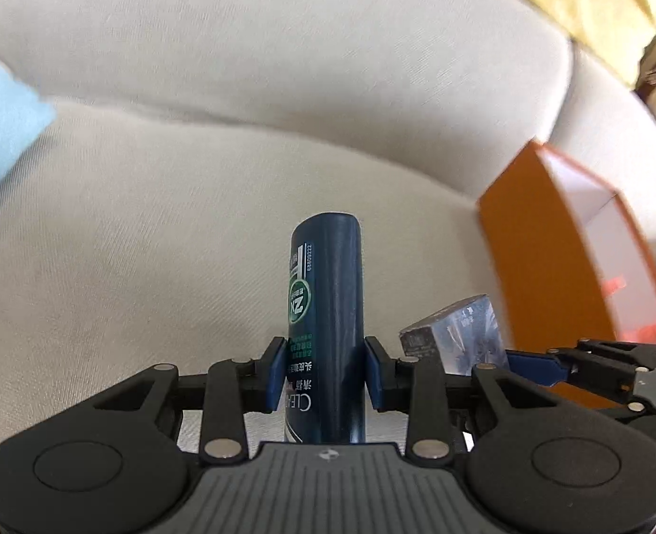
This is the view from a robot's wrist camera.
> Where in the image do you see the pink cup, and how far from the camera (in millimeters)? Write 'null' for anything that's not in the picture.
null
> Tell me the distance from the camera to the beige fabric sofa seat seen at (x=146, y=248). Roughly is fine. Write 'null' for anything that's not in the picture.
Close to 252 millimeters.
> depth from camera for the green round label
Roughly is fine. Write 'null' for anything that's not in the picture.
The green round label sits about 138 millimeters away.
